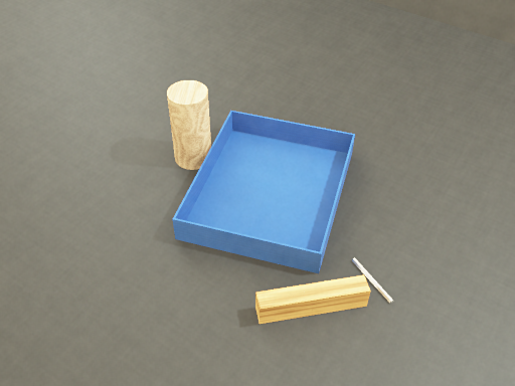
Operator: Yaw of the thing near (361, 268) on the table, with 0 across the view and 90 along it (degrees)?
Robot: 59°
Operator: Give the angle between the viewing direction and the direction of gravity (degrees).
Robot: 44°
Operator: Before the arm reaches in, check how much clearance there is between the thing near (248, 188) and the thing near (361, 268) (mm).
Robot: 26 mm
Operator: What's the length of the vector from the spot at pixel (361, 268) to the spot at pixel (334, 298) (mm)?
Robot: 57 mm
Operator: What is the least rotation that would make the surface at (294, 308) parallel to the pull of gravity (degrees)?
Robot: 1°
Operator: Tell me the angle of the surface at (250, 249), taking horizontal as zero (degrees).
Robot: 90°
